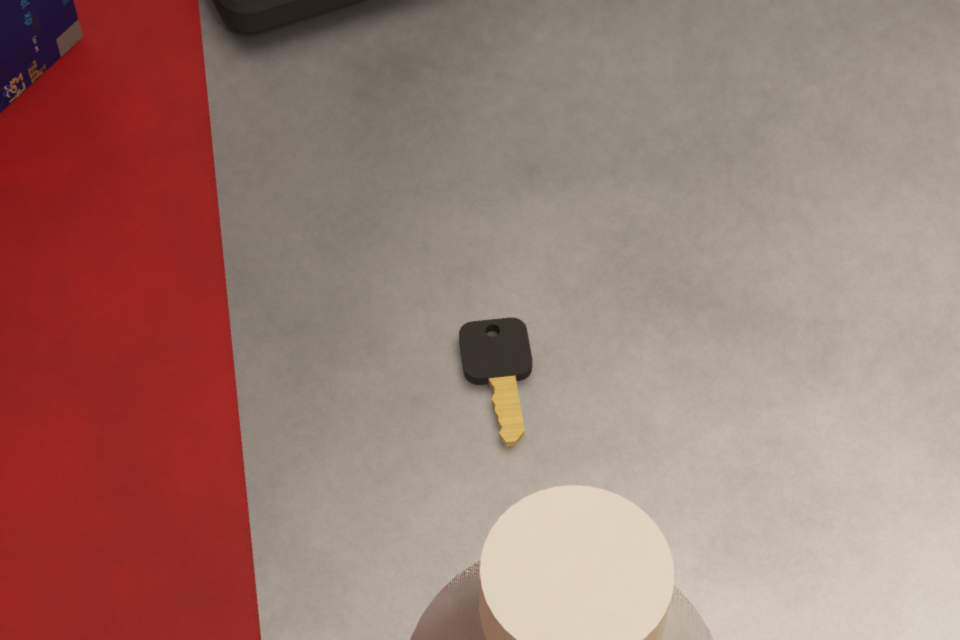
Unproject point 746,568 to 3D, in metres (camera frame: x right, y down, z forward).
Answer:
(0.065, 0.061, 0.433)

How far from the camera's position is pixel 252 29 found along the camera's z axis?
531 millimetres

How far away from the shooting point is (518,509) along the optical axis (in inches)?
10.94

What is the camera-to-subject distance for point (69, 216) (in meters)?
0.495

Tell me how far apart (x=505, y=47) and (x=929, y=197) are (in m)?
0.133

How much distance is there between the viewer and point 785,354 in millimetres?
469

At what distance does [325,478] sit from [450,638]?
0.155 metres

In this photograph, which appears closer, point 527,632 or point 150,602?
point 527,632

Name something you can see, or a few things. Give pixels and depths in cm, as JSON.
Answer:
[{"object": "key", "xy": [499, 368], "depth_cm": 46.2}]

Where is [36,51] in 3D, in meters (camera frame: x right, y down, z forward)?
(-0.130, -0.079, 0.516)

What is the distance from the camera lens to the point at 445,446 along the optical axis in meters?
0.452

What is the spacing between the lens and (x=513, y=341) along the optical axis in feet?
1.531

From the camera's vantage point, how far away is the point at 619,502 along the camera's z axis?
0.279 m

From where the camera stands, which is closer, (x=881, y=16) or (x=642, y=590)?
(x=642, y=590)

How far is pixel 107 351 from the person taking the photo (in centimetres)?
46.9

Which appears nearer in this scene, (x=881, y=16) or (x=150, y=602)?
(x=150, y=602)

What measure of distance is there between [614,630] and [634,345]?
0.686 feet

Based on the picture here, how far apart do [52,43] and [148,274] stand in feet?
0.284
